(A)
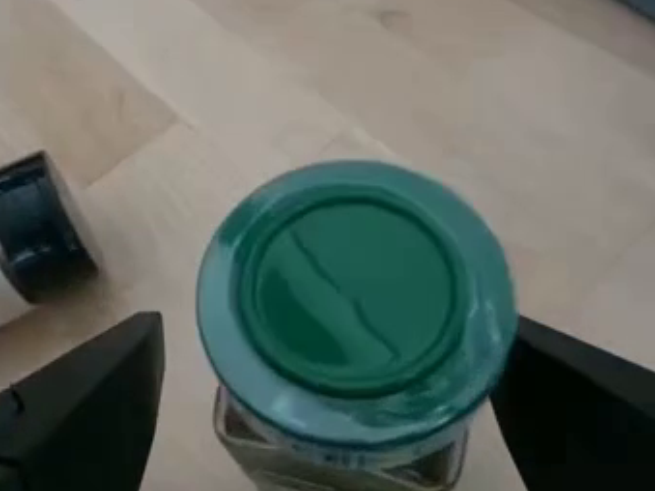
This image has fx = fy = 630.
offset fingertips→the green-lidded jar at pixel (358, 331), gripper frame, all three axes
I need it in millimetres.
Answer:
right by 2 mm, up by 16 mm, back by 28 mm
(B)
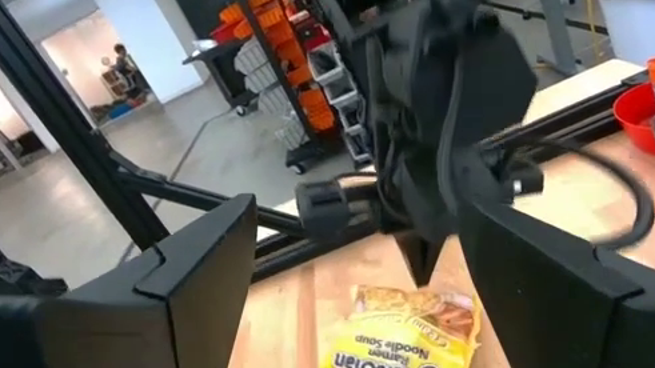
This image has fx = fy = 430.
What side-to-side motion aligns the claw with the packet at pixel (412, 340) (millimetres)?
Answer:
right by 84 mm
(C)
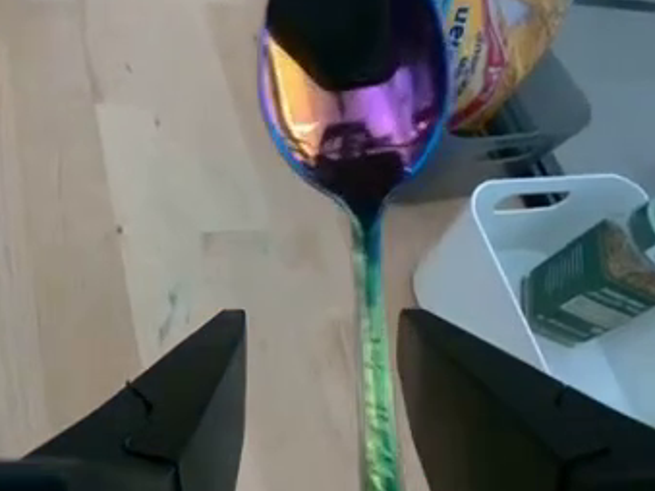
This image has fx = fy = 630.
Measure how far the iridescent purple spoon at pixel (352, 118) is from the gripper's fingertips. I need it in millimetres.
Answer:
approx. 39 mm
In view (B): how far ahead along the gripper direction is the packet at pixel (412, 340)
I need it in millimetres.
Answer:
approx. 224 mm
